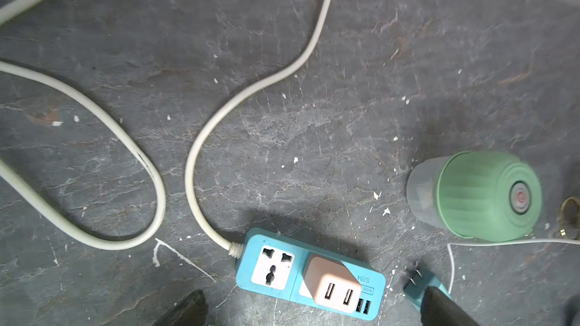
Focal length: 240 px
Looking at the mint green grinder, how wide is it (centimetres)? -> 8.1 cm
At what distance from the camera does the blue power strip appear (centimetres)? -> 22.6 cm
